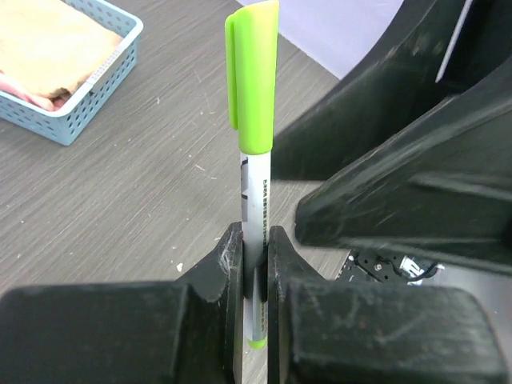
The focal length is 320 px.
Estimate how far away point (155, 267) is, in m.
0.400
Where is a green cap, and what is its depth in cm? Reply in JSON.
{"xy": [251, 27], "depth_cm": 8.0}
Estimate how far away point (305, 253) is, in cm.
47.2
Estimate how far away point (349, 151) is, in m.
0.135
